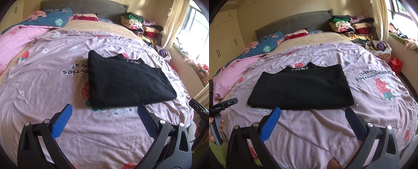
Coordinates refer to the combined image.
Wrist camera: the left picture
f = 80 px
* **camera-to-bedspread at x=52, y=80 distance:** 22cm
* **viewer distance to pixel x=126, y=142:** 16cm
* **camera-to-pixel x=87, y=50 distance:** 36cm
